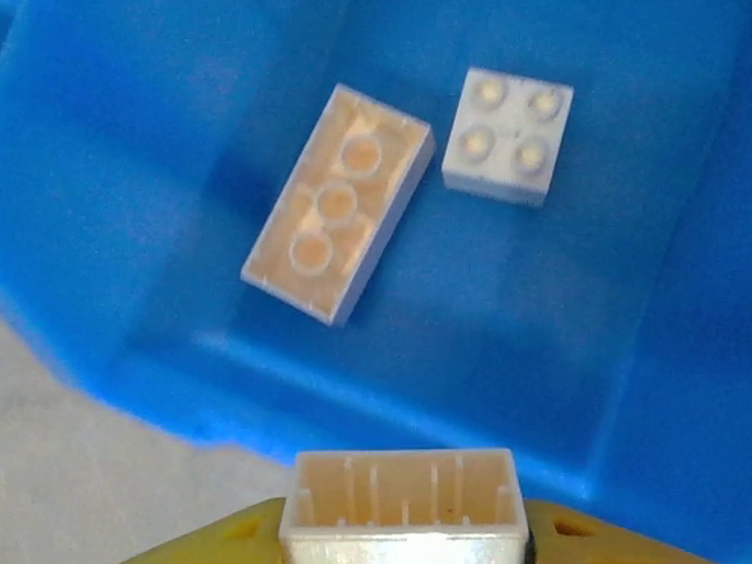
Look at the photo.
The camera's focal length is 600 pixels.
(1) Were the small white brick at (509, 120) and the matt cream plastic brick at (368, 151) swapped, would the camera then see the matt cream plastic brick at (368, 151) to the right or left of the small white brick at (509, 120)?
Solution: right
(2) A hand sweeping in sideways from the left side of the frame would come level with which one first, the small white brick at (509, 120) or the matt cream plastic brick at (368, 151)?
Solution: the matt cream plastic brick
